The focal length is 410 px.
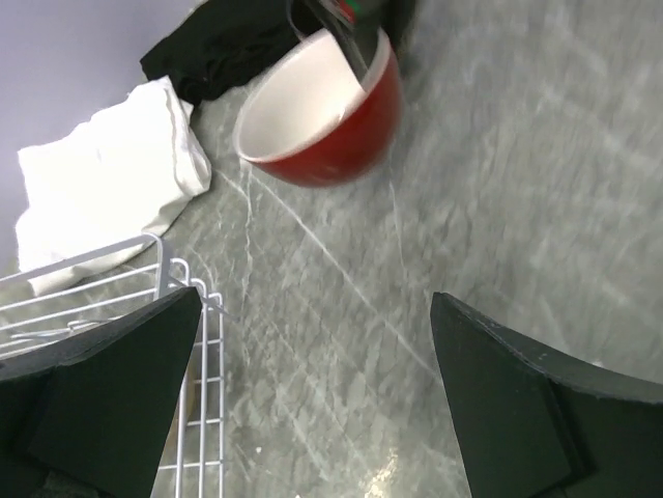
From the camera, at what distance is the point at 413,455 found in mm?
273

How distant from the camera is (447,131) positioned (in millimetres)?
362

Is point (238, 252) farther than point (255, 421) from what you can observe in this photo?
Yes

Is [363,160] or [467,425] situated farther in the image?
[363,160]

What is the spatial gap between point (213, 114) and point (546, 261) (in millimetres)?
395

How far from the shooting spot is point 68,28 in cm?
49.9

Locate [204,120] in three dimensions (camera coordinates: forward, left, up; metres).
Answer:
(0.489, 0.152, 0.158)

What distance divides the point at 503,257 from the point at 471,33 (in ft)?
0.777

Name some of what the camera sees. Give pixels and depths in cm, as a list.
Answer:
- folded white cloth (105, 192): 44.6 cm

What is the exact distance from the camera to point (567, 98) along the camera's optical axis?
332mm

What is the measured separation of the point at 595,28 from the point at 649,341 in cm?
27.0

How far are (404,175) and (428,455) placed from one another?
0.730ft

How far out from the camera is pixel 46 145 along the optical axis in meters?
0.508

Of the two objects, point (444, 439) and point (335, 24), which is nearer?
point (335, 24)

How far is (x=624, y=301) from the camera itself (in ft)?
0.863

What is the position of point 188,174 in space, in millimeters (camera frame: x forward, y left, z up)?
(410, 144, 78)

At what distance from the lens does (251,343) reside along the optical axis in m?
0.350

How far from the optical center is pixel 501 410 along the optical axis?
0.285ft
